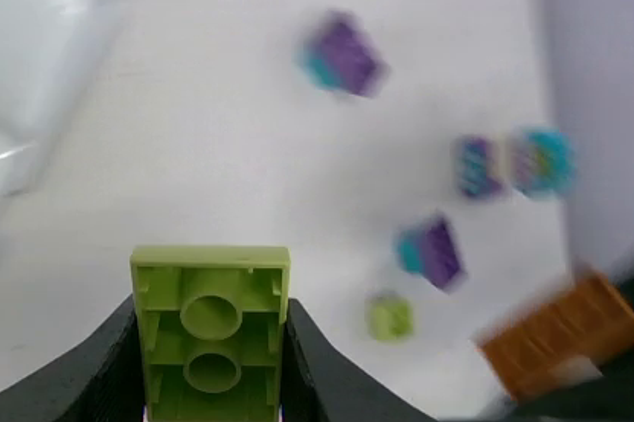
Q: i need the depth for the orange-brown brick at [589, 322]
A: roughly 27.0 centimeters
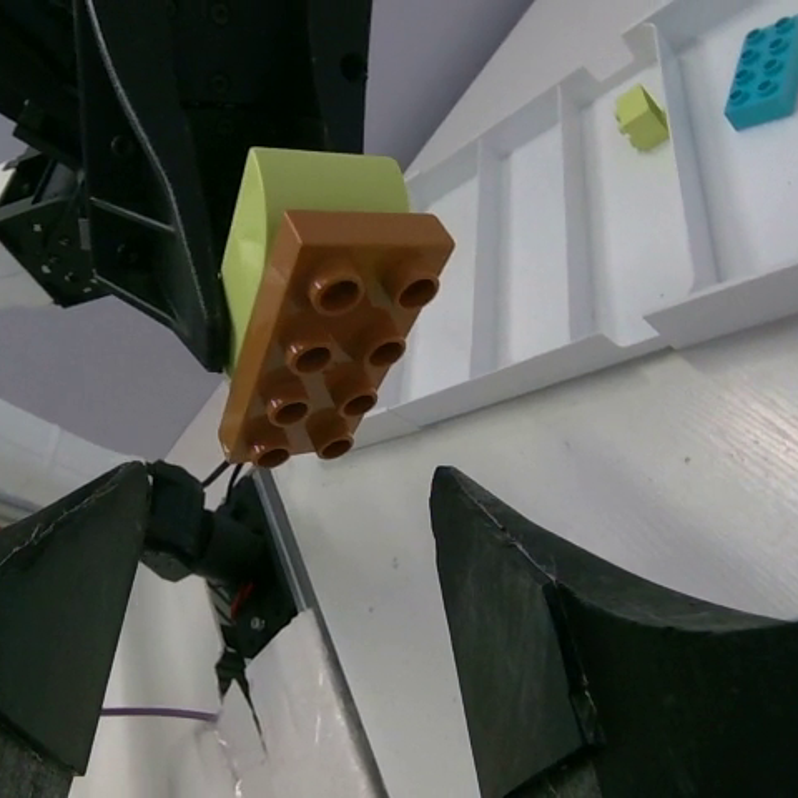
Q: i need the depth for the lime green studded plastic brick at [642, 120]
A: roughly 44.8 centimeters
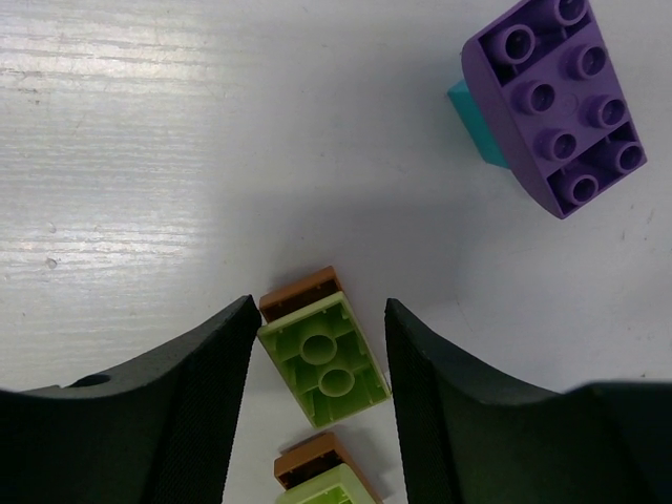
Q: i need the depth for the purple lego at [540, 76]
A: roughly 11.1 centimeters
